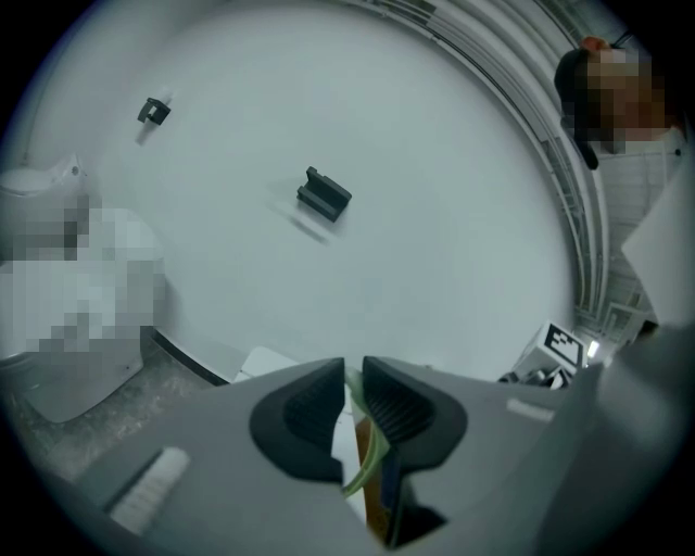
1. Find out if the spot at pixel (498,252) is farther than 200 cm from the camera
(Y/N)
N.
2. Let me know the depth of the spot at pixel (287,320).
Approx. 65 cm.
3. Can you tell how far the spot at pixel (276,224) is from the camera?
Approx. 58 cm.
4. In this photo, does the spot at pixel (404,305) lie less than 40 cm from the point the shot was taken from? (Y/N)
N.
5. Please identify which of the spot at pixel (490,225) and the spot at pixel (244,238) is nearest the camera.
The spot at pixel (244,238).
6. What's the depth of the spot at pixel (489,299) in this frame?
Approx. 80 cm.
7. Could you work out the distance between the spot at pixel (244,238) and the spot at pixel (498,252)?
Approx. 130 cm.
